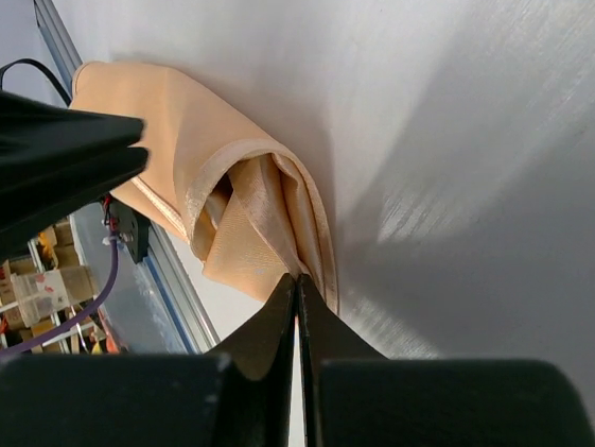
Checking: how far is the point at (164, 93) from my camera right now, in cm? 19.9
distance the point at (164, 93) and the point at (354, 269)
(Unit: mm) 128
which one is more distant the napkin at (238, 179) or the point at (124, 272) point at (124, 272)
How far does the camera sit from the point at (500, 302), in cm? 9.6
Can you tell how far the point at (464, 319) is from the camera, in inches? 4.2
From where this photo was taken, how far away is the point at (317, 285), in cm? 14.2
